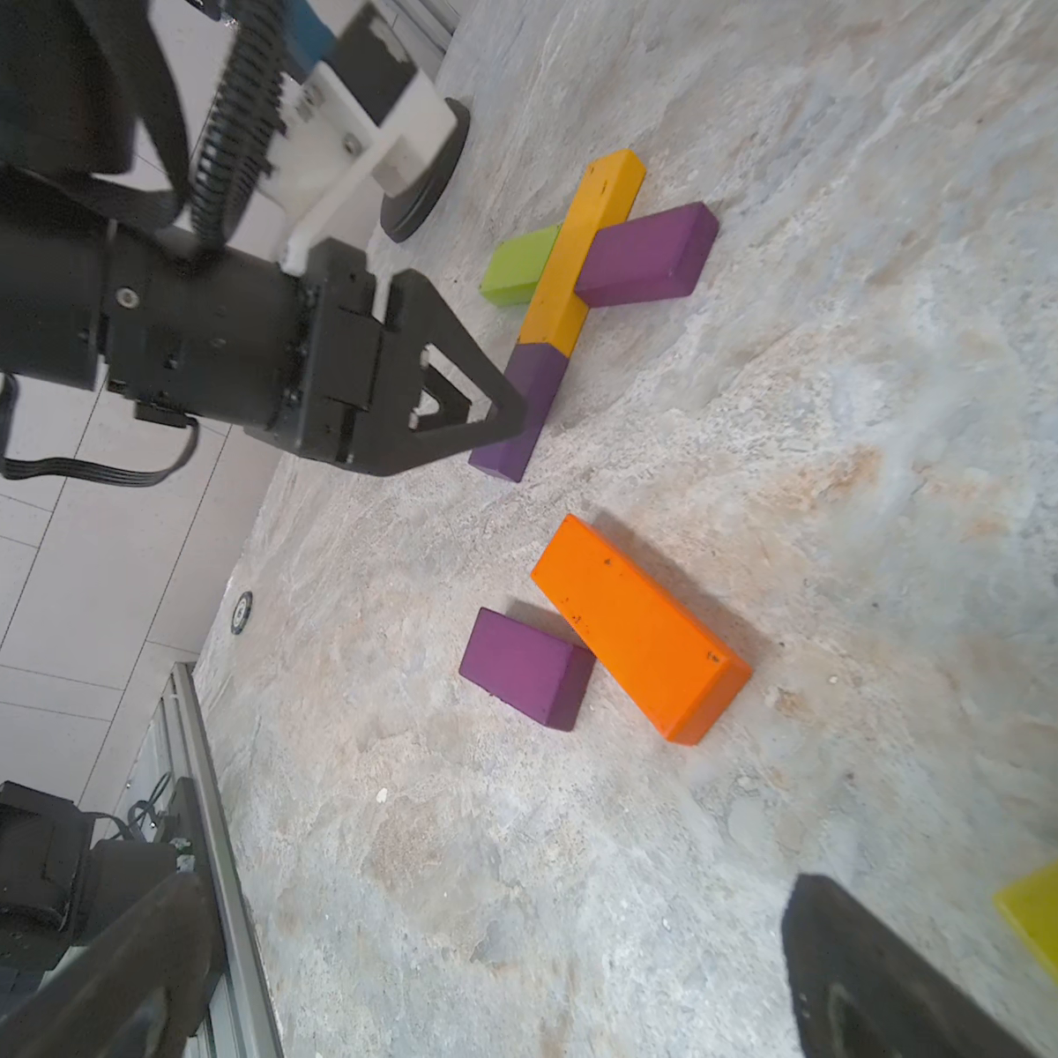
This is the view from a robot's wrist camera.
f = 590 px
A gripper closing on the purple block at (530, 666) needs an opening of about 1 in.
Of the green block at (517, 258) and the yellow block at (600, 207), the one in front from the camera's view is the yellow block.
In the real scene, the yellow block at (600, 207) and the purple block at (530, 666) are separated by 8 in, point to point.
